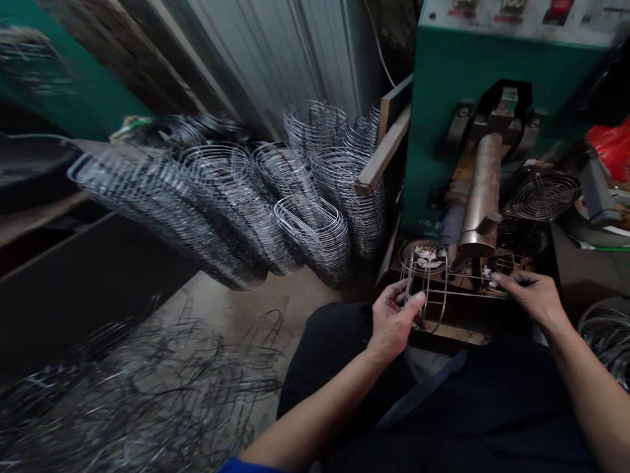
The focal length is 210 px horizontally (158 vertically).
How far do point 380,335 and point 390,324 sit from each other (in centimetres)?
2.4

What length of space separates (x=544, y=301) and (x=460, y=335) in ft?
2.004

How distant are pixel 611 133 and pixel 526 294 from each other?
49.6cm

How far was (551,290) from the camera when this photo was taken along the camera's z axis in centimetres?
20.3

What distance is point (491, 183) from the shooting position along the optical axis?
0.716 feet

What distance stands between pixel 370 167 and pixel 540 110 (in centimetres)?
32.9

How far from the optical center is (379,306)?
307 millimetres

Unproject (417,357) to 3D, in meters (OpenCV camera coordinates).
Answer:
(0.370, 0.622, 0.736)

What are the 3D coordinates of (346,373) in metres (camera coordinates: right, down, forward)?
(0.039, 0.240, 0.288)

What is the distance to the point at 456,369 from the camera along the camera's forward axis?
510 mm

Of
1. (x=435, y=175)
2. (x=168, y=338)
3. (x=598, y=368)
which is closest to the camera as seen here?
(x=598, y=368)

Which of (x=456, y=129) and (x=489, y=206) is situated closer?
(x=489, y=206)

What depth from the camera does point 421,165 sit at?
50.5 centimetres

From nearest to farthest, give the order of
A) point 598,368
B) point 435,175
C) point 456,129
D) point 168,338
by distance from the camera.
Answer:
point 598,368 < point 456,129 < point 435,175 < point 168,338

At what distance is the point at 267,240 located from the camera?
35.53 inches

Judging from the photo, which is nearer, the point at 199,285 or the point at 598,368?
the point at 598,368

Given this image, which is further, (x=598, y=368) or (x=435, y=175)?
(x=435, y=175)

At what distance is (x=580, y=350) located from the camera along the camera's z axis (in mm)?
164

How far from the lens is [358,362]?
0.285 metres

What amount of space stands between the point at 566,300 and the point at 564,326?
1.591 ft

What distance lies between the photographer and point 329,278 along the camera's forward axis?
95.1 cm

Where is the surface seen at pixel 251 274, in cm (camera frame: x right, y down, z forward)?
(-25.2, 22.5, 115.5)

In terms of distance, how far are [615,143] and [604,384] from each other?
57.4cm
